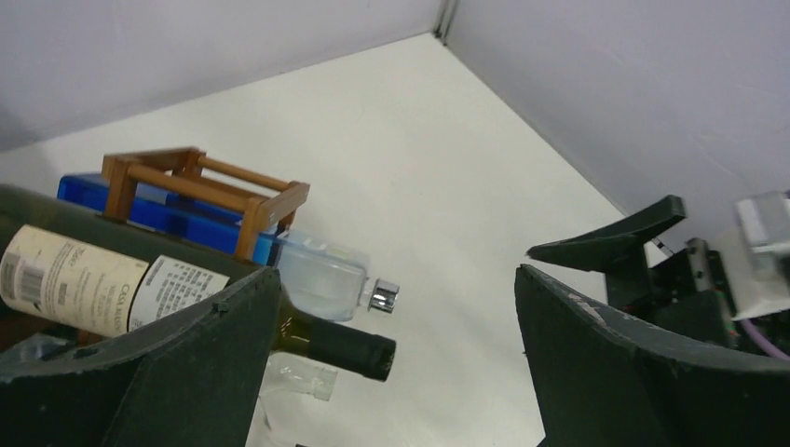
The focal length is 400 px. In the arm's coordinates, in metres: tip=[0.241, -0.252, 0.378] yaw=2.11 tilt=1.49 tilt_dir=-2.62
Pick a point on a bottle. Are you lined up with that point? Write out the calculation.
Bottle: at (97, 274)
Going straight down, the gripper lands at: (353, 375)
Gap right in the picture ≈ -0.157 m
Gap up in the picture ≈ 0.041 m
Picture right, in the arm's axes = (cos(yaw), sin(yaw)) = (cos(2.11), sin(2.11)) = (-0.513, 0.858)
Picture up, in the arm's axes = (-sin(yaw), cos(yaw)) = (-0.858, -0.513)
Move = gap right * picture right + gap up * picture up = -0.157 * (-0.513, 0.858) + 0.041 * (-0.858, -0.513) = (0.045, -0.156) m
Target = tip + move = (0.241, -0.252) + (0.045, -0.156) = (0.286, -0.408) m
Distance to move = sqrt(0.045^2 + (-0.156)^2) = 0.162 m
Lined up (within 0.02 m)? 0.162 >= 0.02, so no
